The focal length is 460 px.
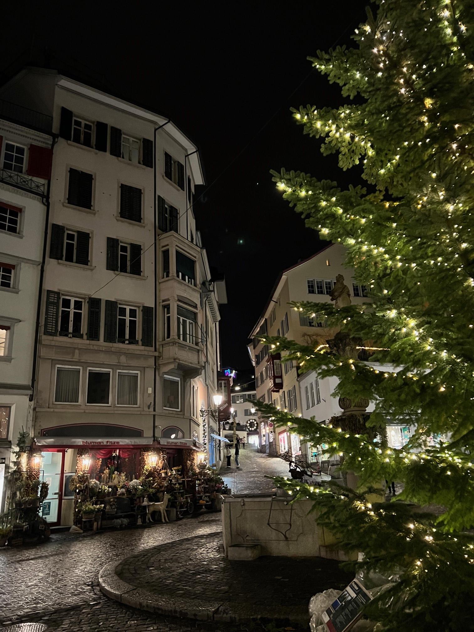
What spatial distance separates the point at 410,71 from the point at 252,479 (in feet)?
86.9

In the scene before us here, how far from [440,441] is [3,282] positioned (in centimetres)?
2047

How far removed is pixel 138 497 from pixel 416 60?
17372 mm

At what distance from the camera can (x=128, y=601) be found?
24.7ft

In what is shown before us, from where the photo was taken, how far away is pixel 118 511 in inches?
695

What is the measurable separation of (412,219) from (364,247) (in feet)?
2.94

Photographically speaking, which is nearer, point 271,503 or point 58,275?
point 271,503

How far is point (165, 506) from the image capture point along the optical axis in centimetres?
1838

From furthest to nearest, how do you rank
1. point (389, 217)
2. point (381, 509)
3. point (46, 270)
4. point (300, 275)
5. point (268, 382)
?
point (268, 382), point (300, 275), point (46, 270), point (389, 217), point (381, 509)

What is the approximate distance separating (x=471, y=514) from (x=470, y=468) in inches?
15.0

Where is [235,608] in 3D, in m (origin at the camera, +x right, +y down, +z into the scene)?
(-0.03, 4.26, 6.67)

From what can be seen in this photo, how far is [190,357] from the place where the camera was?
2450 cm

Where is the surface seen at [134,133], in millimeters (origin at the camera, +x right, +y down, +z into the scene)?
(-6127, -10916, 27406)

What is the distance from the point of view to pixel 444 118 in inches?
181

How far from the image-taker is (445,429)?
4543 mm

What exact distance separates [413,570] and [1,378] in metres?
19.2

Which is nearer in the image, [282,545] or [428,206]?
[428,206]

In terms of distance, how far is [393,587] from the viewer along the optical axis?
3361mm

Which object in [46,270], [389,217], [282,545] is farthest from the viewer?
[46,270]

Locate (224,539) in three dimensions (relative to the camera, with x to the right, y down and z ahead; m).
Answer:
(-0.29, 5.13, 10.55)

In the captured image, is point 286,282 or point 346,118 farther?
point 286,282

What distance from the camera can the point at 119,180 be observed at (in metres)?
26.0

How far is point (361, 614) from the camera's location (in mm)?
4371
